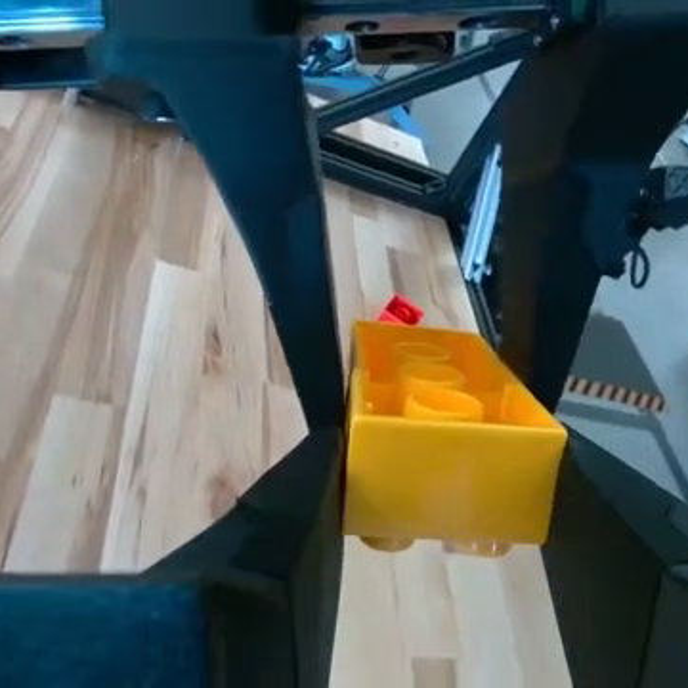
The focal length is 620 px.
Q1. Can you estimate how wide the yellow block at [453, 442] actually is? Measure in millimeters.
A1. 32 millimeters

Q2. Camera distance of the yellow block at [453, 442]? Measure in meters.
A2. 0.092 meters

